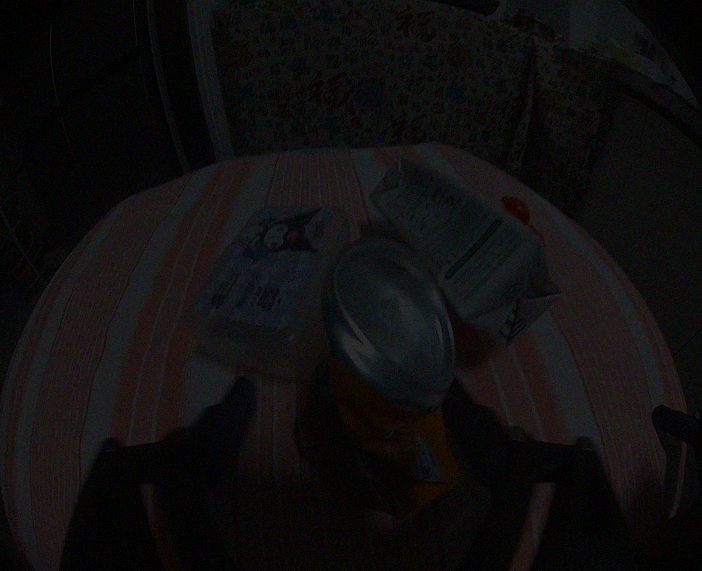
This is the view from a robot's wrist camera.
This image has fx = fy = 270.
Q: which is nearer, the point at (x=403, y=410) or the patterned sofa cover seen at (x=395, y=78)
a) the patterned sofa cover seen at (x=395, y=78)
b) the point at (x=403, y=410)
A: b
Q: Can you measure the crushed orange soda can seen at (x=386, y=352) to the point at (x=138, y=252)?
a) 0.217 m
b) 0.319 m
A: a
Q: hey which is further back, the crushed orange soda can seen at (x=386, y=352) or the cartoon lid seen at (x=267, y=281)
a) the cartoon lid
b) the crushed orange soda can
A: a
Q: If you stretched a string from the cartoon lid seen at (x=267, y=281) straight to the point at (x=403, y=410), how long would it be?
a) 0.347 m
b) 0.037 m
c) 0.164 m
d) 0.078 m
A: d
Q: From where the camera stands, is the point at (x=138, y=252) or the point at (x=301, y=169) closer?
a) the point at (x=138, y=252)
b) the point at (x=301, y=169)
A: a
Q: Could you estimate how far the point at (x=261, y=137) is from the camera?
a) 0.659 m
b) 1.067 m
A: a
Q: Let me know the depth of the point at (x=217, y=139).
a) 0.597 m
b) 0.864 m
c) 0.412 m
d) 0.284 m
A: a
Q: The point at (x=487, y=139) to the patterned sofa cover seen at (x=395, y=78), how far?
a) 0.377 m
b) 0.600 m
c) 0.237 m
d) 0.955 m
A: a
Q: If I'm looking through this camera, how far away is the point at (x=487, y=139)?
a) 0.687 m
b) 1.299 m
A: a
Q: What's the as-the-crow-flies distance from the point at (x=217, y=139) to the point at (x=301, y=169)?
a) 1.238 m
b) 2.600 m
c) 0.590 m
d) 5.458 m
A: c
